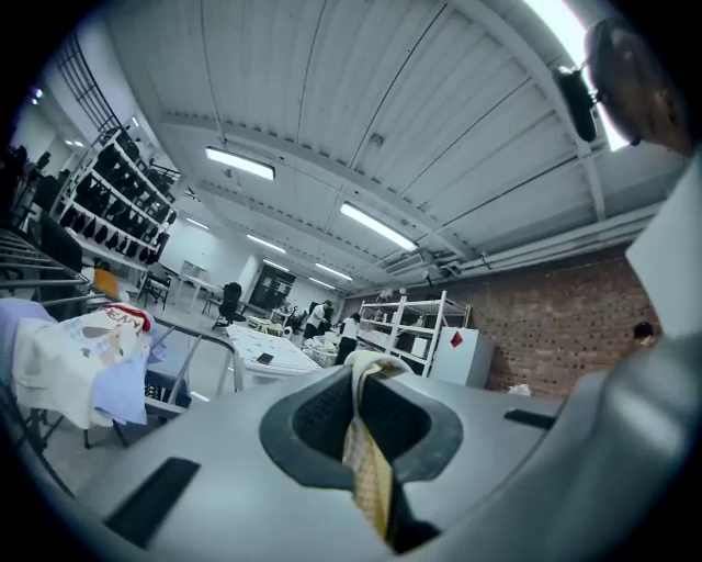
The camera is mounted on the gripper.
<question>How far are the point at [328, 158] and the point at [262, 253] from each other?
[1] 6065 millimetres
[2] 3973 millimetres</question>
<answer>2</answer>
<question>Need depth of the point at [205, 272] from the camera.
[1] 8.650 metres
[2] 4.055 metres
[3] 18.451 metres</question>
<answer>2</answer>
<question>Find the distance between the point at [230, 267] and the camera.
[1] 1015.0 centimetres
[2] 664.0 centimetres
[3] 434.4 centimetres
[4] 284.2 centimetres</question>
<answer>3</answer>
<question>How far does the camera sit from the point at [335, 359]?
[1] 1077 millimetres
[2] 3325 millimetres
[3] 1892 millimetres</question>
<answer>2</answer>
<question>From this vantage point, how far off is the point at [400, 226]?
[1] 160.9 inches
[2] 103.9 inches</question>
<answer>2</answer>
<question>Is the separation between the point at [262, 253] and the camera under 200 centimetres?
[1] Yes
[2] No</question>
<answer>2</answer>
